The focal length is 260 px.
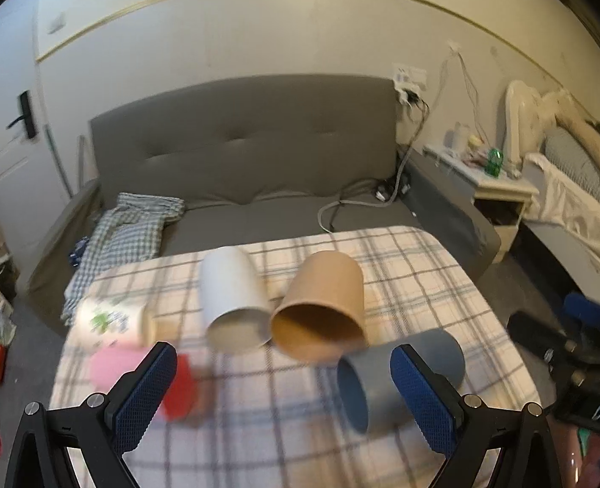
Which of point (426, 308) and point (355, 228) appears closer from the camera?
point (426, 308)

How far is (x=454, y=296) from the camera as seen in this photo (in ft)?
0.998

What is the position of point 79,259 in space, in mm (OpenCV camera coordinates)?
(-701, 28, 612)

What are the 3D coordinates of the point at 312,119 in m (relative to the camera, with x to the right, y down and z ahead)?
(0.047, -0.425, 0.819)

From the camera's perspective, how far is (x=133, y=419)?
0.057 m

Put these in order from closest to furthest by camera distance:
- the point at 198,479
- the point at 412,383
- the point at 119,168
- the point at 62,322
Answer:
the point at 412,383 < the point at 198,479 < the point at 62,322 < the point at 119,168

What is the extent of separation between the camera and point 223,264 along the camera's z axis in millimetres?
255

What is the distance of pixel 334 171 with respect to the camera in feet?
2.991

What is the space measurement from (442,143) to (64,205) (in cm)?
186.7

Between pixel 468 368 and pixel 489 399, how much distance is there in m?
0.047

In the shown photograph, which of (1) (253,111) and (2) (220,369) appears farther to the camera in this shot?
(1) (253,111)

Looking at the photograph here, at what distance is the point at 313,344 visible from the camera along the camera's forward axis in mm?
251

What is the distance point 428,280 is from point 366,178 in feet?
2.239

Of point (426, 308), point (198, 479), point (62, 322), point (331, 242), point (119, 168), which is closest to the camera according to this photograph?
point (198, 479)

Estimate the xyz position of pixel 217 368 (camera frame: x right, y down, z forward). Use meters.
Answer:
(-0.082, 0.123, 0.230)

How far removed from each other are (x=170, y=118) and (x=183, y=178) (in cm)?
22.5

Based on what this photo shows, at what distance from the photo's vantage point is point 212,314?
212 millimetres

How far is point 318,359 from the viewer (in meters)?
0.240

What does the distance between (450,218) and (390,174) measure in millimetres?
342

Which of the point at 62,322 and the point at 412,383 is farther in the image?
the point at 62,322

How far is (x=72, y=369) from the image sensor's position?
0.199m

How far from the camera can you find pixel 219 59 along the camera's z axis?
0.730m

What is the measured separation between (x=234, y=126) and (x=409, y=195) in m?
0.653
